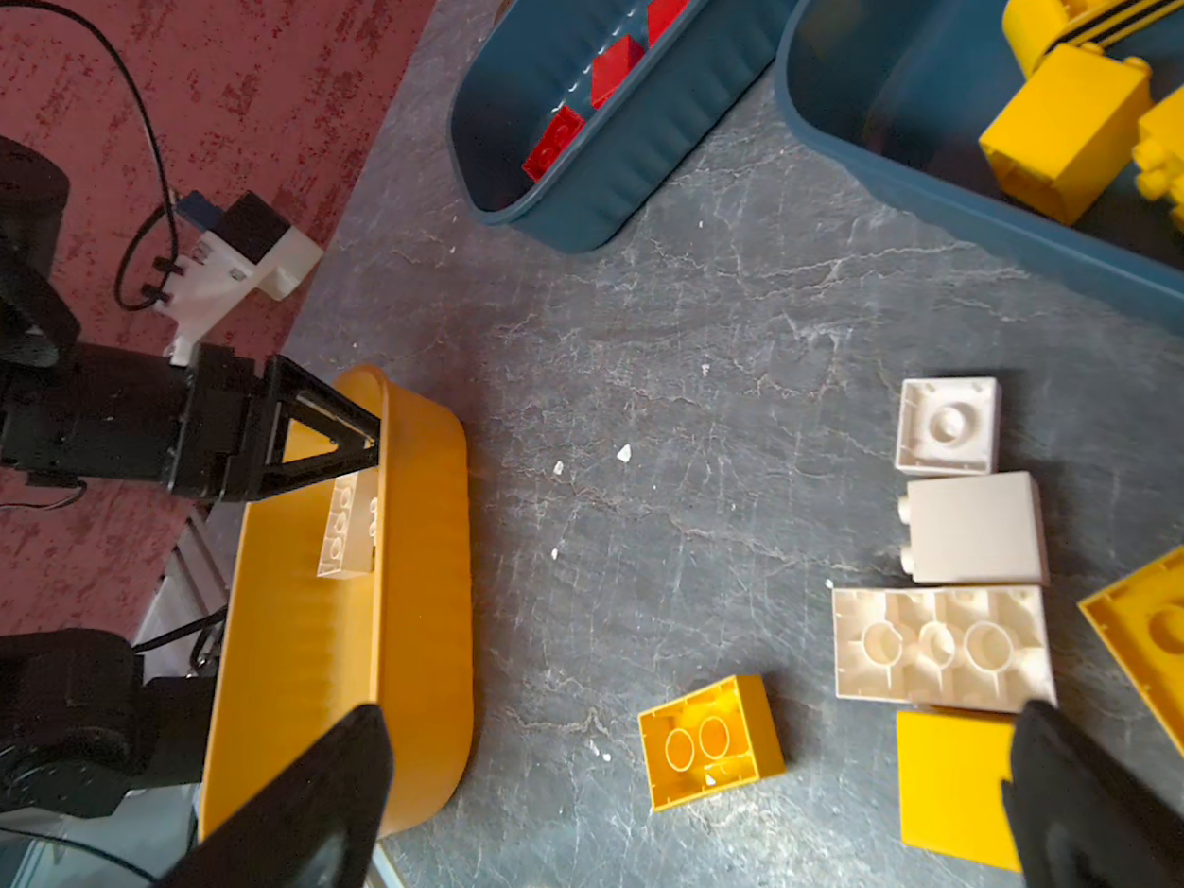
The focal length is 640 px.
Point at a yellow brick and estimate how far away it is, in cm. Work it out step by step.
Position in the image: (1055, 144)
Opposite edges: (1023, 86), (1124, 167)
Apparent size = sqrt((1124 - 1023)^2 + (167 - 86)^2) = 129 px
True size: about 4.2 cm
Depth = focal length * true size / apparent size = 640 * 4.2 / 129 = 20.8 cm
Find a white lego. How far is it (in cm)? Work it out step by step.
Position in the image: (942, 644)
Opposite edges: (835, 652), (1047, 648)
Apparent size = sqrt((1047 - 835)^2 + (652 - 648)^2) = 212 px
True size: about 6.2 cm
Depth = focal length * true size / apparent size = 640 * 6.2 / 212 = 18.7 cm
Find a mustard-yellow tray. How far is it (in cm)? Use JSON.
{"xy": [331, 644], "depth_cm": 42.0}
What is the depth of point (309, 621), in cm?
41.9
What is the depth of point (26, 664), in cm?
36.1
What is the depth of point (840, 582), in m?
0.241
